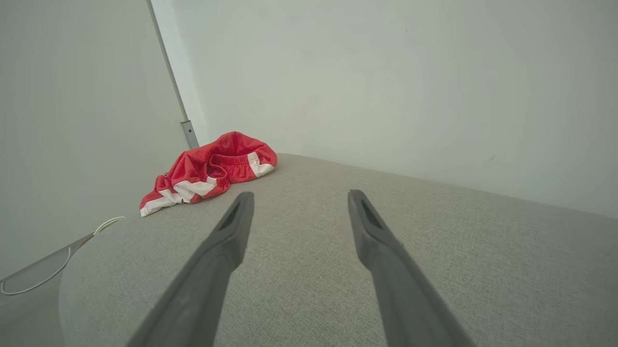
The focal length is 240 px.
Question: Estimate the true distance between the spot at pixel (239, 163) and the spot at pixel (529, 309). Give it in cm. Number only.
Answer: 43.7

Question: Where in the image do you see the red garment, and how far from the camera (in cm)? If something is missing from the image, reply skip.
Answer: (212, 171), 45.9 cm

